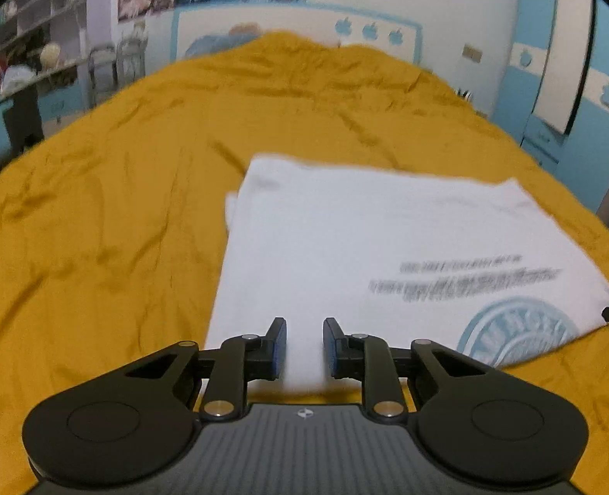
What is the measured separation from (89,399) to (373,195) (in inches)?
13.25

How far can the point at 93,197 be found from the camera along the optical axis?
0.324 meters

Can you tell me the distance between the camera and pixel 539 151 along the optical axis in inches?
50.98

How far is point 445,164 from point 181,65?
1037 mm

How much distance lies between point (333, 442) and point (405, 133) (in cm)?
67.8

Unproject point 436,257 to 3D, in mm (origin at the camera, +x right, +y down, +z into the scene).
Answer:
(129, 9, 260)

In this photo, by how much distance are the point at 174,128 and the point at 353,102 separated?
536mm

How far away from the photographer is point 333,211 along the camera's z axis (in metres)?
0.305

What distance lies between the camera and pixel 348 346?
109mm

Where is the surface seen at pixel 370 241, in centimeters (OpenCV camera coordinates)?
(6.3, -0.6, 27.2)

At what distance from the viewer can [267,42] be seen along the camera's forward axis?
111.1cm

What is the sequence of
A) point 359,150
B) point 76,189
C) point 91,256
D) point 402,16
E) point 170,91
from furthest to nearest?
point 402,16 > point 170,91 > point 359,150 > point 76,189 > point 91,256

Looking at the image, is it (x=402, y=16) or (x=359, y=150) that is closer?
(x=359, y=150)

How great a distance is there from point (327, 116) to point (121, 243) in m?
0.564

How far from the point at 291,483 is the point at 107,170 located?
1.648 ft

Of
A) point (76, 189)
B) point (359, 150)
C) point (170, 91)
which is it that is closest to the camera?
point (76, 189)

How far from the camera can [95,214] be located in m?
0.296

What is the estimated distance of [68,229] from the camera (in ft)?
0.892

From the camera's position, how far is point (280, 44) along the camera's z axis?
111.8 centimetres

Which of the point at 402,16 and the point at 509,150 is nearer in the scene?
the point at 509,150

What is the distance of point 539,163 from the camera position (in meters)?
1.314

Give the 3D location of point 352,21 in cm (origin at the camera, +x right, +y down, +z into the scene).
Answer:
(28.5, -136.3, 132.9)

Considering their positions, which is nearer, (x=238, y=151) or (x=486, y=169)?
(x=238, y=151)
